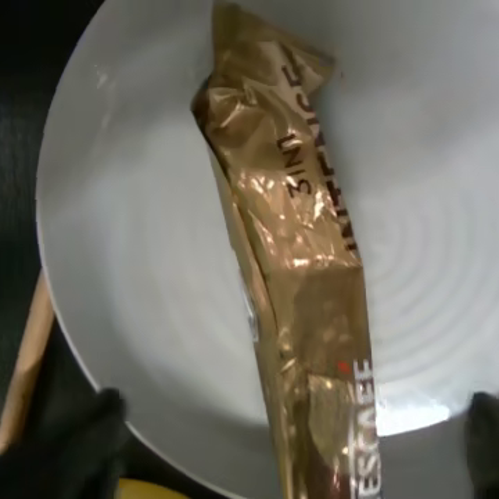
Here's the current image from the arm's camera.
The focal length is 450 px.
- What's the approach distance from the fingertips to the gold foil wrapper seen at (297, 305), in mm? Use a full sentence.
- Only counting the approach direction, the gold foil wrapper seen at (297, 305) is forward of the fingertip plane by 38 mm.
